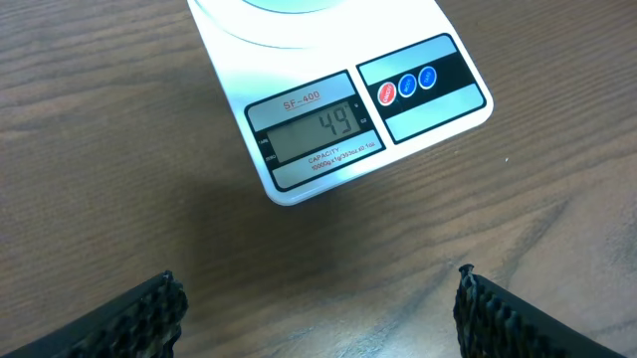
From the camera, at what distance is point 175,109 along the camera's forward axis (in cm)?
21.0

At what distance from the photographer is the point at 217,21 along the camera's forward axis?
0.638 ft

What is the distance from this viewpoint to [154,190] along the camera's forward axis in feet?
0.63

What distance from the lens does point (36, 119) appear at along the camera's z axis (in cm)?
20.4

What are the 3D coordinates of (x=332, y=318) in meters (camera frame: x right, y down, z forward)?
(0.007, 0.076, 0.175)

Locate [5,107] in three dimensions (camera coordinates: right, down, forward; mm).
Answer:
(-203, -46, 206)

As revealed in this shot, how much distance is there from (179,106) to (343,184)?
118mm

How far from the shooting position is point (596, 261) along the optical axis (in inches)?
7.49

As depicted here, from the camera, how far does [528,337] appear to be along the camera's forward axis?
66 mm

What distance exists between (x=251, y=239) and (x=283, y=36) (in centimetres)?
12.2

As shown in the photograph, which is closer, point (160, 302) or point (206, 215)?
point (160, 302)

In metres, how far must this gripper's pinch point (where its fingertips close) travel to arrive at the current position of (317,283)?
0.09

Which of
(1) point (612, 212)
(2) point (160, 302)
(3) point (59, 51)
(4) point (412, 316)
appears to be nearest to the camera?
(2) point (160, 302)

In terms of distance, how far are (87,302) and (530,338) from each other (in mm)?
203

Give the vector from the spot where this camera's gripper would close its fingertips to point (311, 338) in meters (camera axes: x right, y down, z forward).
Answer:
(-0.004, 0.051, 0.077)

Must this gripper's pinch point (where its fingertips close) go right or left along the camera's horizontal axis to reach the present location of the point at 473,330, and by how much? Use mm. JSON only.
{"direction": "right", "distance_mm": 42}

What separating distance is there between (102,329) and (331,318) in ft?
0.43

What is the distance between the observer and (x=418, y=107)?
0.20 meters

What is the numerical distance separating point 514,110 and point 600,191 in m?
0.07

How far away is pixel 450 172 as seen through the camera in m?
0.20

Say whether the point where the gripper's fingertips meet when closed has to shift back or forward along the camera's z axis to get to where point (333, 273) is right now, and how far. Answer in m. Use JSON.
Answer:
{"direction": "forward", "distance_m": 0.087}

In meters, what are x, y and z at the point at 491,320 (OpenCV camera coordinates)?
(0.041, 0.034, 0.078)

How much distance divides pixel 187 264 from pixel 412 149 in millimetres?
145

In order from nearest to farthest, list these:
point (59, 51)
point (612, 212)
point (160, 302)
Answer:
1. point (160, 302)
2. point (612, 212)
3. point (59, 51)

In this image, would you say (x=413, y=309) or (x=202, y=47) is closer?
(x=413, y=309)

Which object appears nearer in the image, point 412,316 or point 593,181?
point 412,316

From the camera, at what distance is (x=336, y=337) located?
0.567 ft
